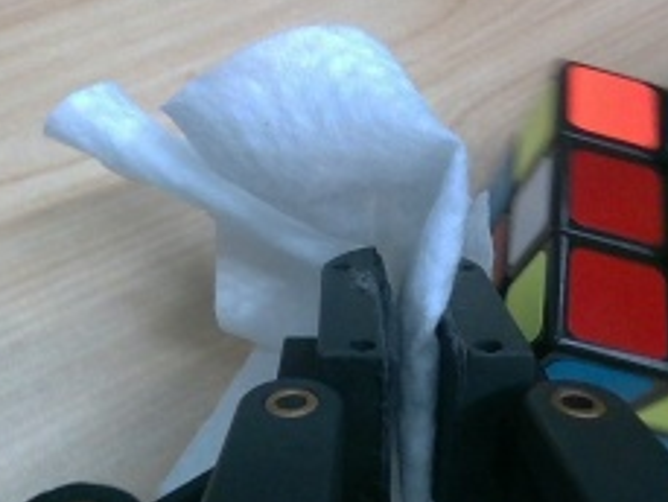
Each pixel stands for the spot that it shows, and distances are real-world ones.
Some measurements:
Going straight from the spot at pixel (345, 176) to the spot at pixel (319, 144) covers 0.5 cm.
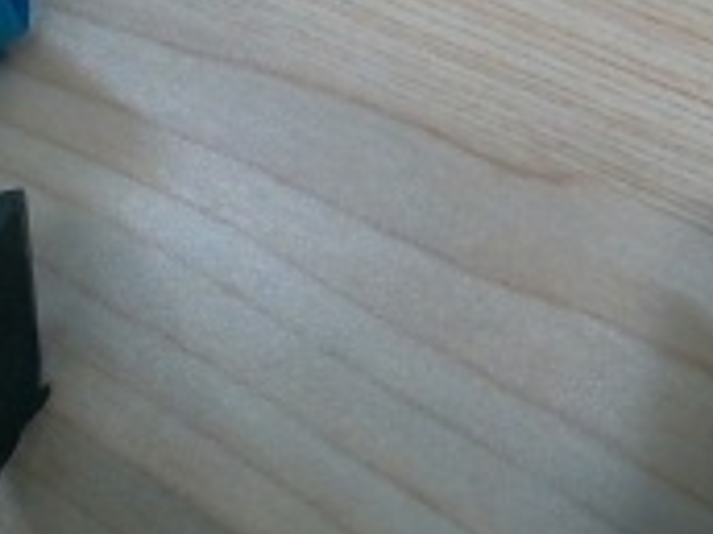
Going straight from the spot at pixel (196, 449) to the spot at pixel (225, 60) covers 5.2 cm.
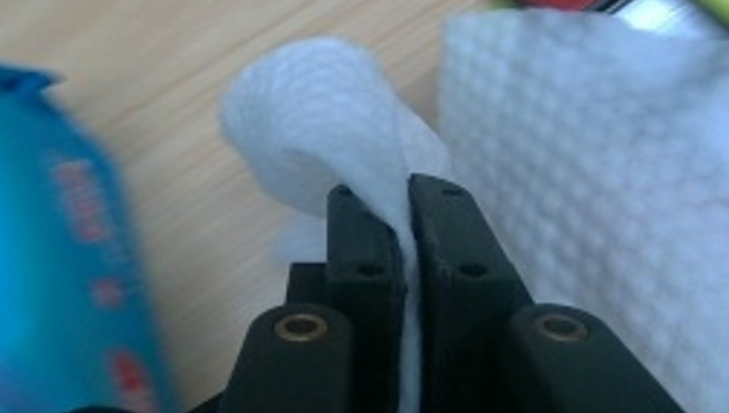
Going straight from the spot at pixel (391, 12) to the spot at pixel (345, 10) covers 1.3 cm.
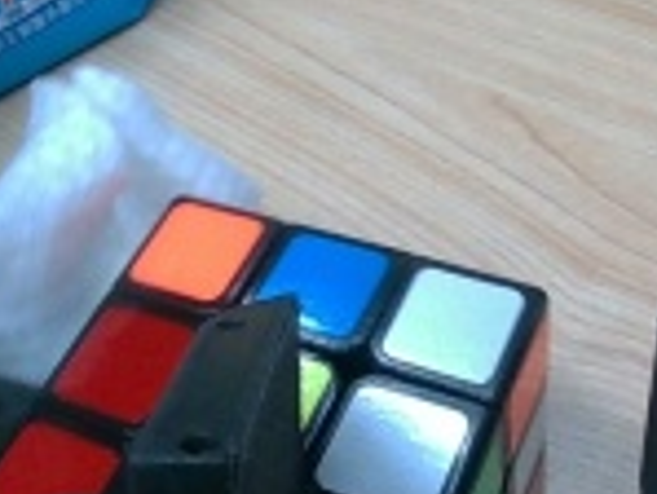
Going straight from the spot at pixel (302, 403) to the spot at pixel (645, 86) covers 15.1 cm.
